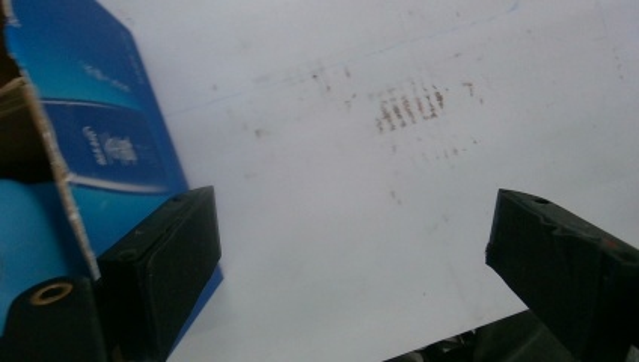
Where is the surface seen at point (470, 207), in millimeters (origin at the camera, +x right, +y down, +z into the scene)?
(156, 27, 331)

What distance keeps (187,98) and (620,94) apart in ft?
1.440

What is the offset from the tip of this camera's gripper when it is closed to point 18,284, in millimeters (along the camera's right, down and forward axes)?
(-135, 36, 22)

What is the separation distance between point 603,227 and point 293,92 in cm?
35.6

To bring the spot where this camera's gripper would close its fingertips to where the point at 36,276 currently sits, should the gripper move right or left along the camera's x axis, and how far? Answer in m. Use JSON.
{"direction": "left", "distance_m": 0.132}

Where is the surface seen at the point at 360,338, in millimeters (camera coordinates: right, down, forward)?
(43, 159, 328)

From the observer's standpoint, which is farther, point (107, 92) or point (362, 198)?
point (362, 198)

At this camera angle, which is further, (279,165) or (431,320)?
(431,320)

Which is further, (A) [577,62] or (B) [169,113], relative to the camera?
(A) [577,62]

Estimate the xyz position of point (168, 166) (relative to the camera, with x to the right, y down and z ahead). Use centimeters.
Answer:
(-12.5, -1.2, 27.1)

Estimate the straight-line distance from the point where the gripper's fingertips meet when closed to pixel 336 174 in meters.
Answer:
0.206

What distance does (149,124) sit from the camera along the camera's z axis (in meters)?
0.263

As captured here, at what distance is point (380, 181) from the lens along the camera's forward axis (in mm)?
322

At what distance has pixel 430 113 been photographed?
0.323 m

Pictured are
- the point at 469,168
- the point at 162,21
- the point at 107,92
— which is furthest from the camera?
the point at 469,168

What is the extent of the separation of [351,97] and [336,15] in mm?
78

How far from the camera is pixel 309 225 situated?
12.53 inches

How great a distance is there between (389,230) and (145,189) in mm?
220

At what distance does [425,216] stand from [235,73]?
0.759 feet

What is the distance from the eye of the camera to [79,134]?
0.165 meters

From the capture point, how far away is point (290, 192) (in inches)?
12.41

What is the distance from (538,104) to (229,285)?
1.182 ft

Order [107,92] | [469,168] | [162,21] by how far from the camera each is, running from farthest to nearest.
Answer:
[469,168] > [162,21] > [107,92]

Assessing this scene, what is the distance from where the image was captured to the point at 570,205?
34.1 cm

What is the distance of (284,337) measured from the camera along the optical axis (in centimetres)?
32.2

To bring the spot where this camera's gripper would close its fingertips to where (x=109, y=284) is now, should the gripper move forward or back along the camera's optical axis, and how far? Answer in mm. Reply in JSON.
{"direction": "back", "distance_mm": 52}

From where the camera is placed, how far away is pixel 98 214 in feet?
0.523
